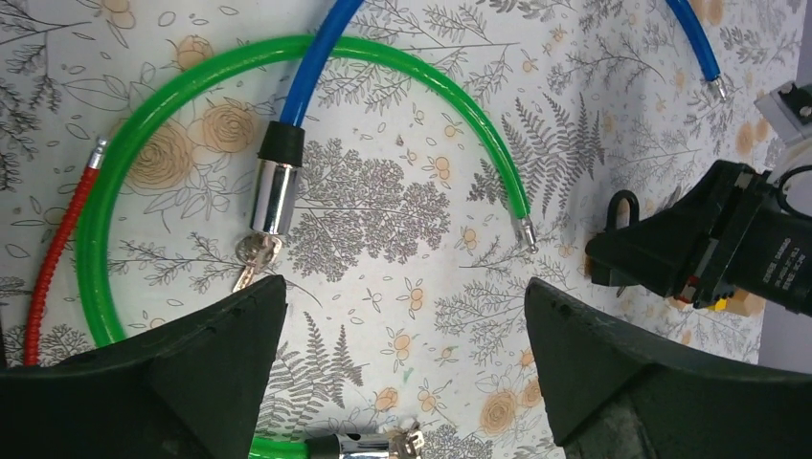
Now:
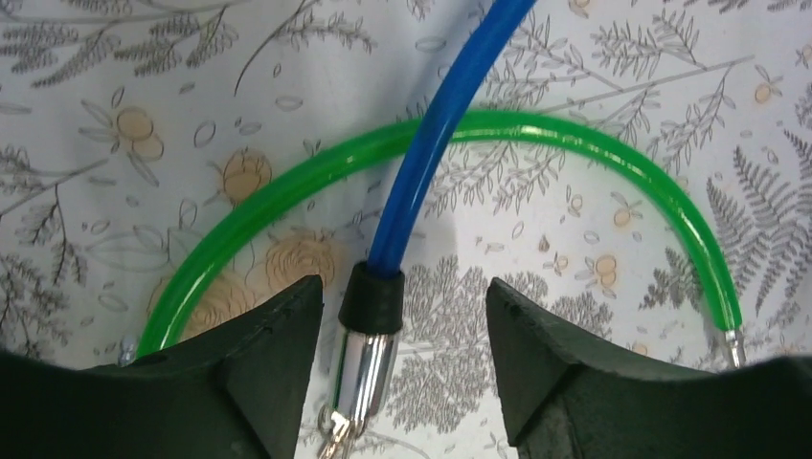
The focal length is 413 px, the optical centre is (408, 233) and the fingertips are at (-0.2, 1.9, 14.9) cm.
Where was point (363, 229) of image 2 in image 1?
[276, 107]
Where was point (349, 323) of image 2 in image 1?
[264, 155]
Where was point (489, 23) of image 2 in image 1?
out of view
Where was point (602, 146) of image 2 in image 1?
[435, 78]
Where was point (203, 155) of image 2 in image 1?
[164, 33]
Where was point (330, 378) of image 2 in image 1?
[248, 207]
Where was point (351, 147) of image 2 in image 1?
[270, 43]
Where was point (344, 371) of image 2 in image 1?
[259, 193]
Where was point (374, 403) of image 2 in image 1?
[282, 225]
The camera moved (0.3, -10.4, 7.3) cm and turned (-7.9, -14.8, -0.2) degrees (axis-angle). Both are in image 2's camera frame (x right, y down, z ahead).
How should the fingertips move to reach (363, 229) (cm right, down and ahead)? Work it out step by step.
Same point in image 1: (276, 107)
Lens distortion: small
Corrected for the turn = (276, 107) rotated by (7.9, 14.8, 0.2) degrees = (384, 49)
Parallax in y = 49 − 229 = -180 px
Pixels from centre = 49 − 233 = -184 px
Depth = (focal length × move down − pixels from centre × move ahead) ÷ parallax = (413 × (-10.4) − (-184) × 7.3) ÷ (-180) = (-4295.2 − (-1343.2)) ÷ (-180) = -2952 ÷ (-180) = 16.4 cm
Right of the camera = (x − centre x) × depth ÷ focal length = (363 − 408) × 16.4 ÷ 413 = -1.8 cm
Down from the camera = (y − centre y) × depth ÷ focal length = (229 − 233) × 16.4 ÷ 413 = -0.2 cm
Offset = (right, down, depth) − fingertips = (-1.8, -0.2, 16.4) − (-0.2, 1.9, 14.9) = (-1.6, -2.1, 1.5) cm
Is that point where the fingertips would close? no
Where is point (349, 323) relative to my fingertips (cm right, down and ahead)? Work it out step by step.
Same point in image 1: (264, 155)
Lens distortion: small
Corrected for the turn = (264, 155) rotated by (7.9, 14.8, 0.2) degrees = (374, 99)
Parallax in y = 99 − 323 = -224 px
Pixels from centre = 99 − 233 = -134 px
Depth = (focal length × move down − pixels from centre × move ahead) ÷ parallax = (413 × (-10.4) − (-134) × 7.3) ÷ (-224) = (-4295.2 − (-978.2)) ÷ (-224) = -3317 ÷ (-224) = 14.8 cm
Right of the camera = (x − centre x) × depth ÷ focal length = (349 − 408) × 14.8 ÷ 413 = -2.1 cm
Down from the camera = (y − centre y) × depth ÷ focal length = (323 − 233) × 14.8 ÷ 413 = 3.2 cm
Offset = (right, down, depth) − fingertips = (-2.1, 3.2, 14.8) − (-0.2, 1.9, 14.9) = (-1.9, 1.3, -0.1) cm
Is that point where the fingertips would close? yes
